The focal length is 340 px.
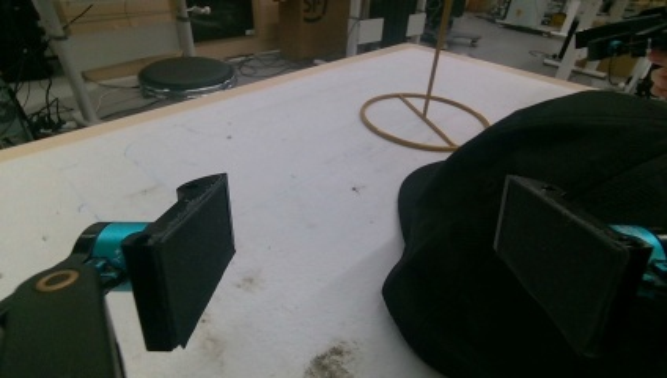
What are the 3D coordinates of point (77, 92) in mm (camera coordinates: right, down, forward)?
(-1117, -422, 1485)

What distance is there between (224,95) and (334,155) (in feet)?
0.71

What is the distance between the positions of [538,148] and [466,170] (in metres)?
0.03

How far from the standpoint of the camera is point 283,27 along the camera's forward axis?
93.95 inches

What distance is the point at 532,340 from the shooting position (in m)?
0.14

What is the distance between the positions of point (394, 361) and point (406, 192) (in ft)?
0.50

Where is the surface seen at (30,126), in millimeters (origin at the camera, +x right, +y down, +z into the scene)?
(-1131, -230, 1268)

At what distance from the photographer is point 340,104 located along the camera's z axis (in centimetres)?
47.4

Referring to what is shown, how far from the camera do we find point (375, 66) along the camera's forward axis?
652 mm

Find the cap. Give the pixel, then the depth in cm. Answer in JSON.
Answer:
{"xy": [455, 224], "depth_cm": 15.9}

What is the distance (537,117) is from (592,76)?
11.346ft

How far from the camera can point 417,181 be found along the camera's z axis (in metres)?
0.31

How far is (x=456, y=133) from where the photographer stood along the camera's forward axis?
0.42m

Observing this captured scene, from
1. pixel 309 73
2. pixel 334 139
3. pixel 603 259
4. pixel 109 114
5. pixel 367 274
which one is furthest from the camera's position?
pixel 109 114

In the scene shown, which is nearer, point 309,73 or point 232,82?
point 309,73

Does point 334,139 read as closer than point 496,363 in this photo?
No

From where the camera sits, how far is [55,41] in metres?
1.41

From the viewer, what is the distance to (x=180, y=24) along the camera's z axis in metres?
1.70
